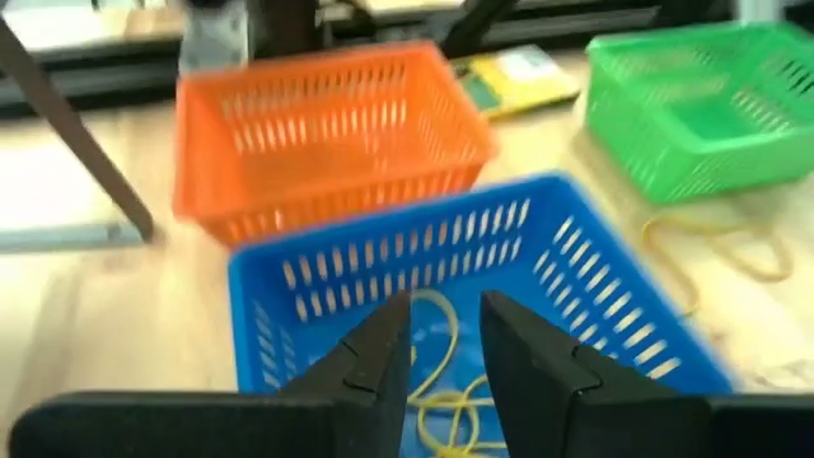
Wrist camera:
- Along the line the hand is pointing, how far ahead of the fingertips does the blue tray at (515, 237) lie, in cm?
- 9.9 cm more.
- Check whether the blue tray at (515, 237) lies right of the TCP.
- Yes.
